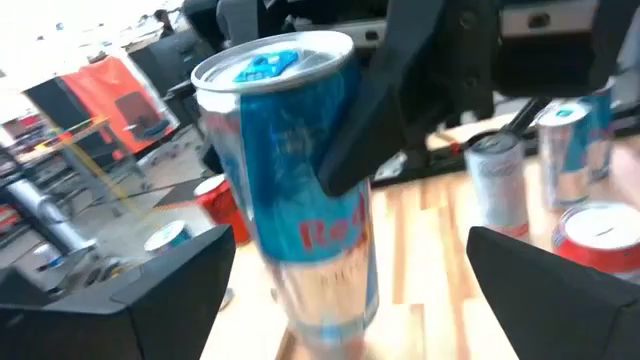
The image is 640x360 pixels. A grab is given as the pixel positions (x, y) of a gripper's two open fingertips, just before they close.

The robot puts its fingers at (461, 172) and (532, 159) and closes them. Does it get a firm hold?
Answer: Yes

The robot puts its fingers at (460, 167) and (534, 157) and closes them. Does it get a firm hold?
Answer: Yes

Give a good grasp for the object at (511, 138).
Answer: [[460, 169], [534, 159]]

